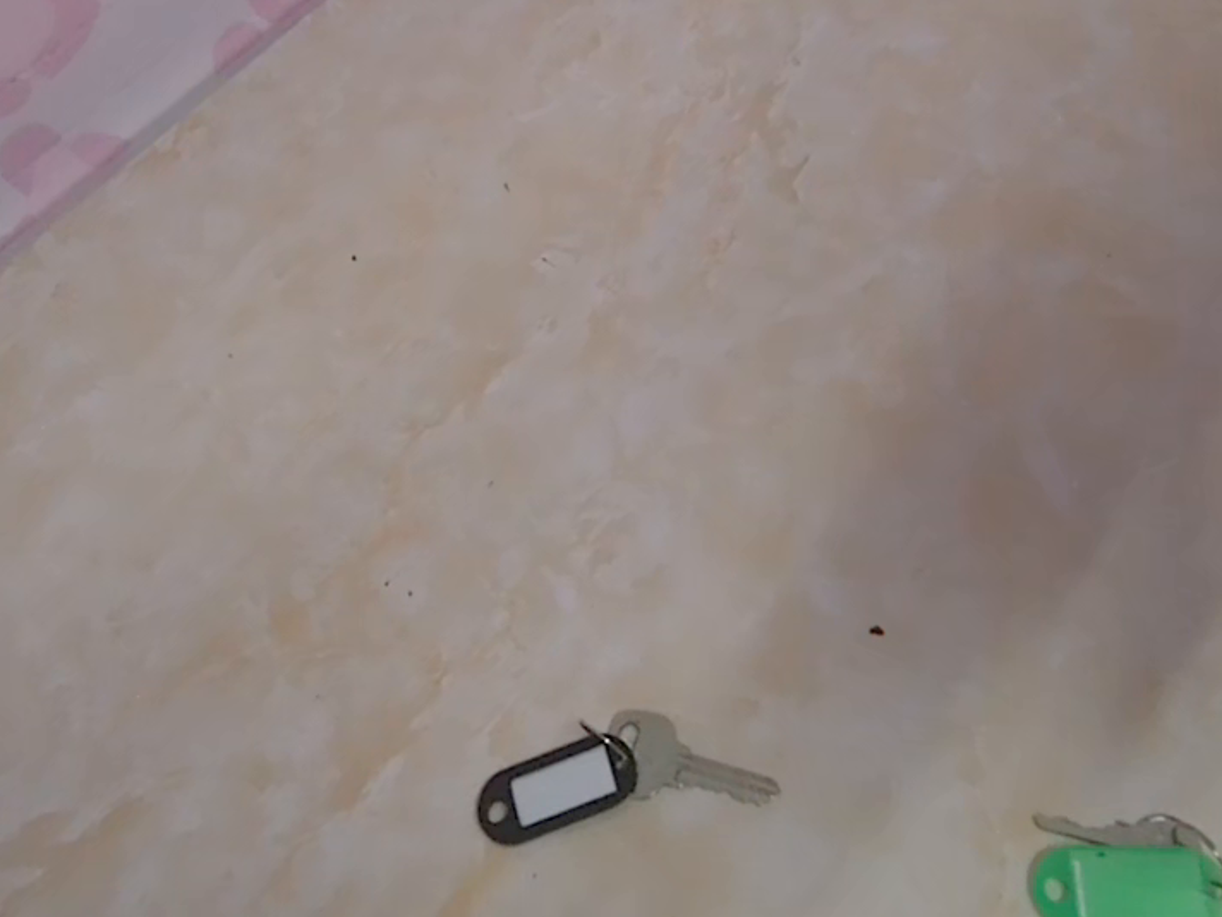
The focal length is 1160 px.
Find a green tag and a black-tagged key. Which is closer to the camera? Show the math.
Green tag: pixel (1113, 893), depth ≈ 30.3 cm
Black-tagged key: pixel (574, 780), depth ≈ 34.0 cm
Compare the depths: 30.3 < 34.0
Closer: green tag
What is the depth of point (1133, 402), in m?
0.387
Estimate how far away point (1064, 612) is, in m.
0.351
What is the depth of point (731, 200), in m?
0.465
